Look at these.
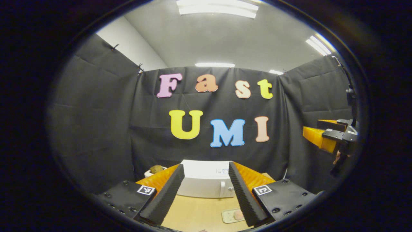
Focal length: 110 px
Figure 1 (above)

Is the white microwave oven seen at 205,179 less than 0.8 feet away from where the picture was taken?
no
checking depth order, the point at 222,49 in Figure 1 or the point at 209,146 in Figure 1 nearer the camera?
point at 209,146 in Figure 1
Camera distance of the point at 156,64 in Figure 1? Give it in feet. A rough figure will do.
10
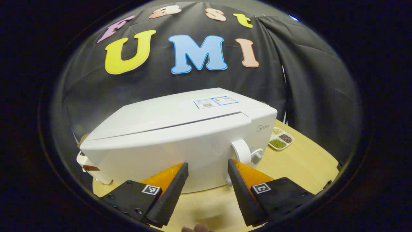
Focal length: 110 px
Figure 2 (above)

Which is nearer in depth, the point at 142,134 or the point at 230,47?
point at 142,134
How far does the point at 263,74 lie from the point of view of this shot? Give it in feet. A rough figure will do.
2
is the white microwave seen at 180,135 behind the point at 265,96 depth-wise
no
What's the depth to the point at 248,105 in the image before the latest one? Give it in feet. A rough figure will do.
4
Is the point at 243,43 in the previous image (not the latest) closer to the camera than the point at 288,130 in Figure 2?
no
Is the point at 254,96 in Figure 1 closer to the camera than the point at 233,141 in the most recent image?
no
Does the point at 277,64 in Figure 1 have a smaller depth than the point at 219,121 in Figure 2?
no
